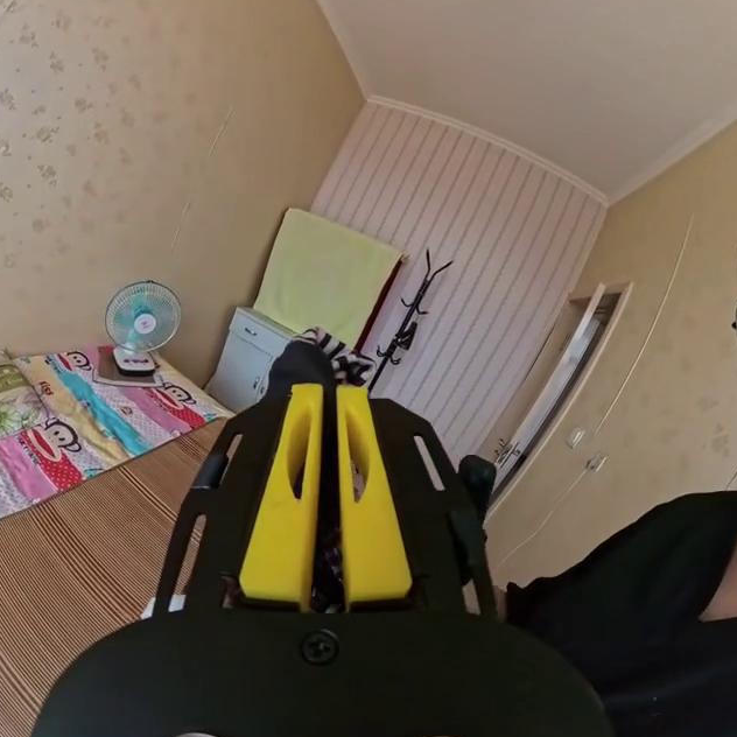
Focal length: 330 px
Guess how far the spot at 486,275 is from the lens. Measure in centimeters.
246.5 cm.

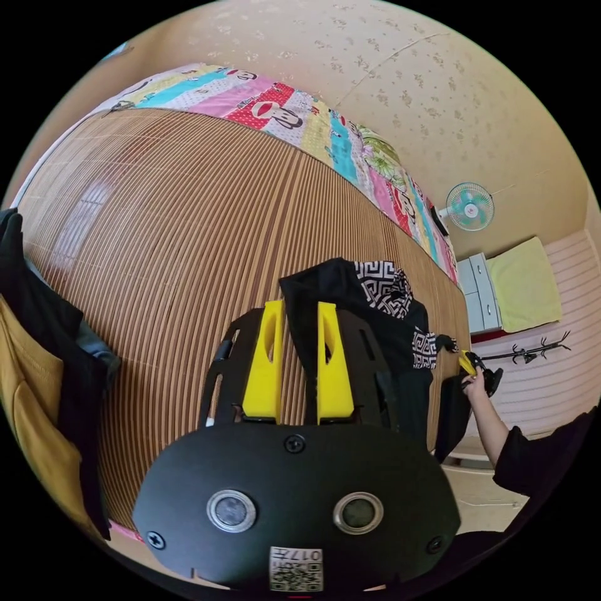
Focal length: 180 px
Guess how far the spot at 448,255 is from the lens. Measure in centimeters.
91.1 cm.

